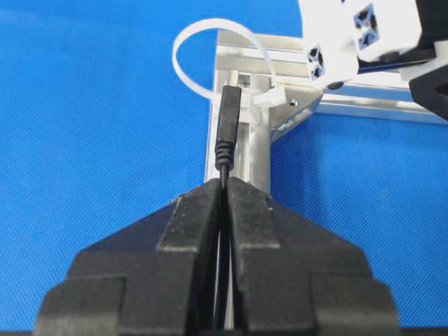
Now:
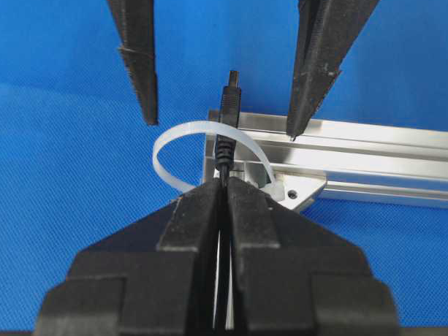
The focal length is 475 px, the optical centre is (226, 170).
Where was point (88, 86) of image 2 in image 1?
[106, 14]
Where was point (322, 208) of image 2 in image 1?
[319, 121]
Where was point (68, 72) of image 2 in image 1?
[87, 1]
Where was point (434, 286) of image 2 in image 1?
[418, 187]
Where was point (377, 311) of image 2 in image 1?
on the gripper
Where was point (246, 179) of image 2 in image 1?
[252, 89]
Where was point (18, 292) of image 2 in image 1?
[53, 186]
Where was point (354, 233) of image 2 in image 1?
[348, 143]
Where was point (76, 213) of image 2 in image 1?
[100, 122]
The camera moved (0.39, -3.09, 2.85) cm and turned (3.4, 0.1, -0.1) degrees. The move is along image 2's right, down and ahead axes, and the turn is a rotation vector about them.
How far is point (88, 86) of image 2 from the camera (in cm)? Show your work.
Same point in image 1: (106, 14)
Lens distortion: small
Without the rotation = (106, 14) rotated by (-3.4, -0.1, 0.1) degrees = (107, 44)
Parallax in y = 44 - 86 = -42 px
Pixels from centre = 44 - 170 = -126 px
Depth = (focal length · move down - pixels from centre · move ahead) / parallax = (475 · (-3.09) - (-126) · 2.85) / (-42) = (-1467.75 - (-359.1)) / (-42) = -1108.65 / (-42) = 26.4 cm
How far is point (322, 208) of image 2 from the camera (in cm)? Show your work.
Same point in image 1: (319, 121)
Lens distortion: small
Without the rotation = (319, 121) rotated by (-3.4, -0.1, 0.1) degrees = (318, 150)
Parallax in y = 150 - 208 = -58 px
Pixels from centre = 150 - 170 = -20 px
Depth = (focal length · move down - pixels from centre · move ahead) / parallax = (475 · (-3.09) - (-20) · 2.85) / (-58) = (-1467.75 - (-57)) / (-58) = -1410.75 / (-58) = 24.3 cm
